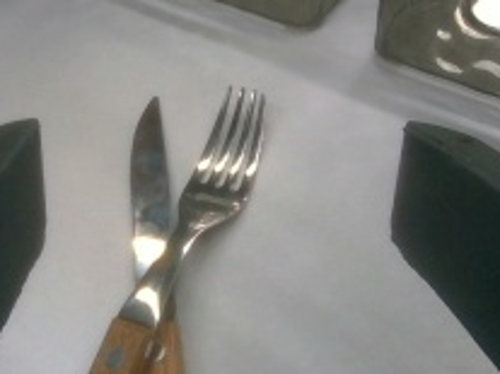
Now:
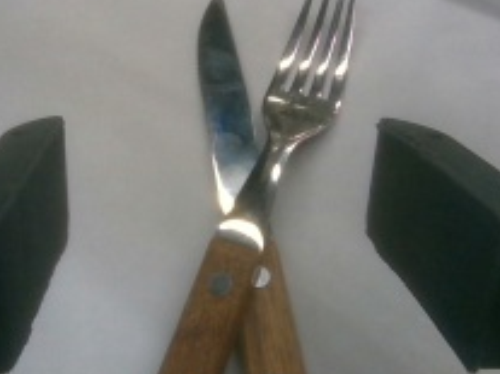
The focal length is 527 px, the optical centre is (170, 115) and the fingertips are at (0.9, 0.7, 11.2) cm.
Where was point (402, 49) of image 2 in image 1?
[307, 143]
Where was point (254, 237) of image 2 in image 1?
[151, 314]
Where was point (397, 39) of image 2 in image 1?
[303, 135]
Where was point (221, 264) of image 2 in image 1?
[116, 339]
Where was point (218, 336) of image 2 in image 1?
out of view
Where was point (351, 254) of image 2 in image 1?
[247, 330]
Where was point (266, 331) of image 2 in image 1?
out of view
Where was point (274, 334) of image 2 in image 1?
out of view
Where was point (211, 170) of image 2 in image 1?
[132, 254]
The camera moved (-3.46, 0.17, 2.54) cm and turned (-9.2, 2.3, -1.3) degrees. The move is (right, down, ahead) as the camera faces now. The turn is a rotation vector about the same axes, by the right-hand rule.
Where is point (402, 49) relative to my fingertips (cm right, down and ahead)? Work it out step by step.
In image 1: (307, 143)
Lens distortion: small
Corrected for the turn = (307, 143) rotated by (9.2, -2.3, 1.3) degrees = (285, 61)
Parallax in x = 285 − 402 = -117 px
Pixels from centre = 285 − 170 = 115 px
Depth = (focal length × move right − pixels from centre × move ahead) ÷ parallax = (527 × (-3.46) − 115 × 2.54) ÷ (-117) = (-1823.42 − 292.1) ÷ (-117) = -2115.52 ÷ (-117) = 18.1 cm
Right of the camera = (x − centre x) × depth ÷ focal length = (402 − 170) × 18.1 ÷ 527 = 8.0 cm
Down from the camera = (y − centre y) × depth ÷ focal length = (49 − 115) × 18.1 ÷ 527 = -2.3 cm
From the fingertips = (right, down, depth) − fingertips = (8.0, -2.3, 18.1) − (0.9, 0.7, 11.2) = (7.1, -3.0, 6.9) cm
Would closing now pinch that exact spot? no
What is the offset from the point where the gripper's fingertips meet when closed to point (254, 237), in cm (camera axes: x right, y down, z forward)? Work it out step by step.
In image 1: (151, 314)
Lens distortion: small
Corrected for the turn = (151, 314) rotated by (9.2, -2.3, 1.3) degrees = (128, 222)
Parallax in x = 128 − 254 = -126 px
Pixels from centre = 128 − 170 = -42 px
Depth = (focal length × move right − pixels from centre × move ahead) ÷ parallax = (527 × (-3.46) − (-42) × 2.54) ÷ (-126) = (-1823.42 − (-106.68)) ÷ (-126) = -1716.74 ÷ (-126) = 13.6 cm
Right of the camera = (x − centre x) × depth ÷ focal length = (254 − 170) × 13.6 ÷ 527 = 2.2 cm
Down from the camera = (y − centre y) × depth ÷ focal length = (237 − 115) × 13.6 ÷ 527 = 3.1 cm
From the fingertips = (right, down, depth) − fingertips = (2.2, 3.1, 13.6) − (0.9, 0.7, 11.2) = (1.3, 2.4, 2.4) cm
Would closing now pinch that exact spot? no
